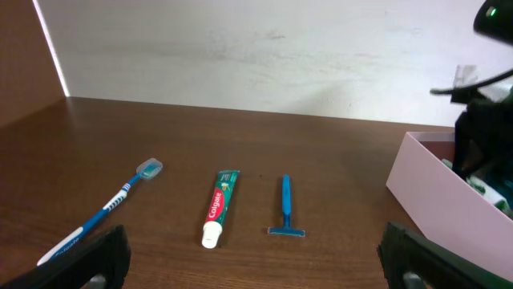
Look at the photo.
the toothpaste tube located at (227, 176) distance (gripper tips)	0.288 metres
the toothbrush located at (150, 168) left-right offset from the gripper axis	0.161 metres left
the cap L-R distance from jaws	0.049 metres left
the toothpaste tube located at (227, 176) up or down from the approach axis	down
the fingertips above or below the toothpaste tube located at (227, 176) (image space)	below
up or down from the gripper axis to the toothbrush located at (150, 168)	down
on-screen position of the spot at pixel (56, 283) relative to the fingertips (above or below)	below
